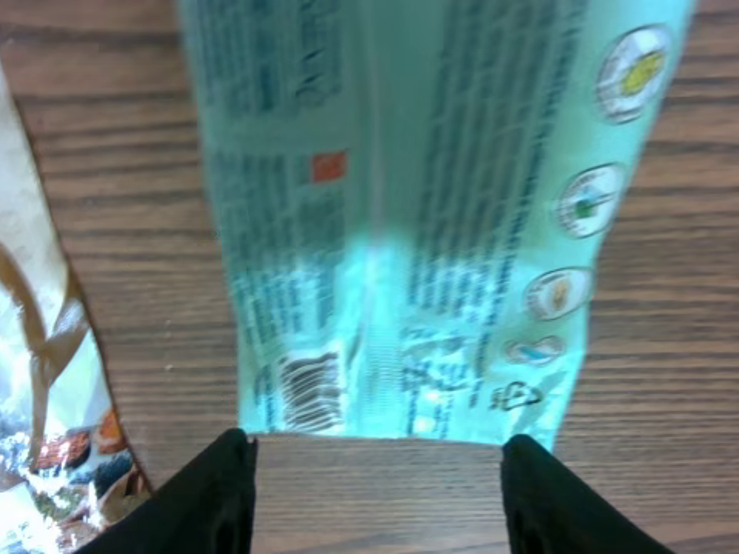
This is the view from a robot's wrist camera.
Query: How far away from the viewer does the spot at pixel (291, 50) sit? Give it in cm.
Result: 9.0 centimeters
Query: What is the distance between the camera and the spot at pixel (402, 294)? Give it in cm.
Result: 11.4 centimeters
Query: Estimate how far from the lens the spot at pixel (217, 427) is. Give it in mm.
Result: 148 millimeters
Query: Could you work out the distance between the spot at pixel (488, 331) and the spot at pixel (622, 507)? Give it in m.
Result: 0.089 meters
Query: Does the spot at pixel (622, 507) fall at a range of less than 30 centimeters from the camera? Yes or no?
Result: yes
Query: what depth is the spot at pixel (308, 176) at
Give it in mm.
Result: 102 millimeters
